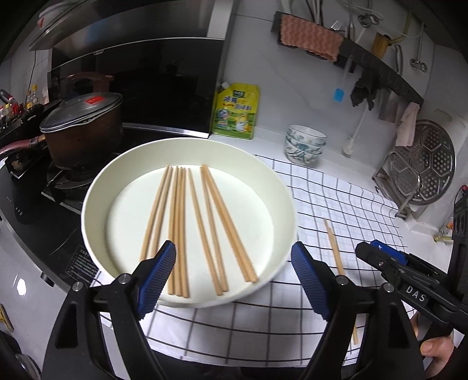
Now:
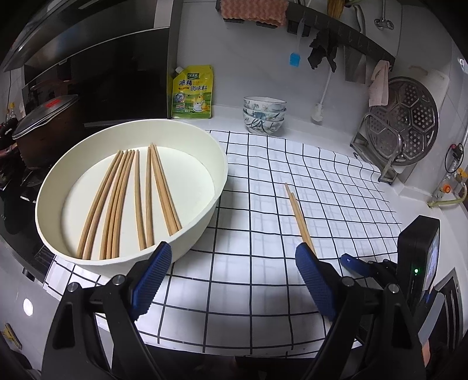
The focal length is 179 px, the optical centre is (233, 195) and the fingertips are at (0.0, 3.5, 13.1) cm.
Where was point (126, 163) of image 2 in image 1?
[180, 181]
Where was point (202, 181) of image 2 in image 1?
[260, 213]
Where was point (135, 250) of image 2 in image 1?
[206, 279]
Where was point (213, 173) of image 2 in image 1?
[270, 207]
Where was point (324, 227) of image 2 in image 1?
[353, 260]
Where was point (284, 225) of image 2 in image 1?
[324, 258]
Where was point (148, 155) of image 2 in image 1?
[202, 176]
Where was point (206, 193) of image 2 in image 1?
[266, 227]
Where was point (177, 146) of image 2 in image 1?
[230, 170]
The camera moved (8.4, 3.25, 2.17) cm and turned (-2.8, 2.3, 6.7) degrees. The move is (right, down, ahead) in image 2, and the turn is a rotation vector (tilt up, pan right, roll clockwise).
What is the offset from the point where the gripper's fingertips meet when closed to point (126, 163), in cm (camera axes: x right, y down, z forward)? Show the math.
In image 1: (180, 181)
Lens distortion: too large to triangulate
Depth by eye ≈ 28.1 cm
Right of the camera ≈ -19.6 cm
Down from the camera ≈ -5.9 cm
From the fingertips = (right, down, depth) − fingertips = (-19.6, -5.9, 28.1) − (0.0, 3.5, 13.1) = (-19.6, -9.4, 15.0) cm
Between the fingers? no
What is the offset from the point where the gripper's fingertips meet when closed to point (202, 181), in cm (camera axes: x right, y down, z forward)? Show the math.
In image 1: (260, 213)
Lens distortion: small
Corrected for the turn = (260, 213) rotated by (2.8, -2.3, -6.7) degrees = (254, 201)
Shift in x = 254 − 202 = 52 px
Pixels from centre = 254 − 233 = 21 px
Depth = (focal length × move right − pixels from centre × move ahead) / shift = (179 × 8.4 − 21 × 2.17) / 52 = (1503.6 − 45.57) / 52 = 1458.03 / 52 = 28.0 cm
Right of the camera ≈ -5.0 cm
Down from the camera ≈ -2.3 cm
From the fingertips = (right, down, depth) − fingertips = (-5.0, -2.3, 28.0) − (0.0, 3.5, 13.1) = (-5.0, -5.8, 14.9) cm
Between the fingers? no
